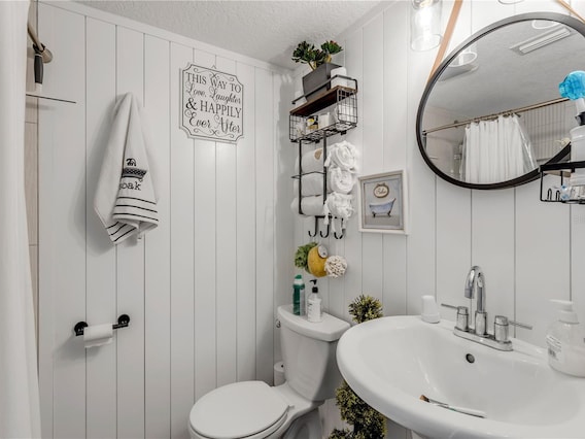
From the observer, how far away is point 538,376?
0.80 m

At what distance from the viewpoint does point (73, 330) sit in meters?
1.30

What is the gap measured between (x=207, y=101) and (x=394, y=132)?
954 millimetres

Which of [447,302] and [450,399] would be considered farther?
[447,302]

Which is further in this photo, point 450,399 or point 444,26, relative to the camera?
point 444,26

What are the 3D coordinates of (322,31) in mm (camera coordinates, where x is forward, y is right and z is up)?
(1531, 145, 914)

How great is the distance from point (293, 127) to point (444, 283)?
3.71 feet

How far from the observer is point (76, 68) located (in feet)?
4.31

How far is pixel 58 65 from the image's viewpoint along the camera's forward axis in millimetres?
1282

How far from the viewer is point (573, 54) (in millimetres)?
849

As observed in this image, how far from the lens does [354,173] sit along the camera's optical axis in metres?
1.46

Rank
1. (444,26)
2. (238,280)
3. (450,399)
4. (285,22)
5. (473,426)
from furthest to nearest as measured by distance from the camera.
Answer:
(238,280) → (285,22) → (444,26) → (450,399) → (473,426)

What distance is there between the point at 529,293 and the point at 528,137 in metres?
0.45

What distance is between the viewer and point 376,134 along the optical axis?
1.38 meters

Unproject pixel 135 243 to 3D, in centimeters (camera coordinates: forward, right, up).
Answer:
(144, -73, -11)

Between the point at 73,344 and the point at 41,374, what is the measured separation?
0.47 feet

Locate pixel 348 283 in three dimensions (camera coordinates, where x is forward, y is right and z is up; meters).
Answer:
(1.52, 0.27, -0.31)

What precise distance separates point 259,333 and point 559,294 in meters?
1.37

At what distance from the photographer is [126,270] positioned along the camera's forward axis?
141 centimetres

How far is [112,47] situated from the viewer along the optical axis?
139 centimetres

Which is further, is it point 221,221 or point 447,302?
point 221,221

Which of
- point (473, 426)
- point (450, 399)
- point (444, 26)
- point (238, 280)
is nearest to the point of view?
point (473, 426)

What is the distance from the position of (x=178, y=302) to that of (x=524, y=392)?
1365 mm
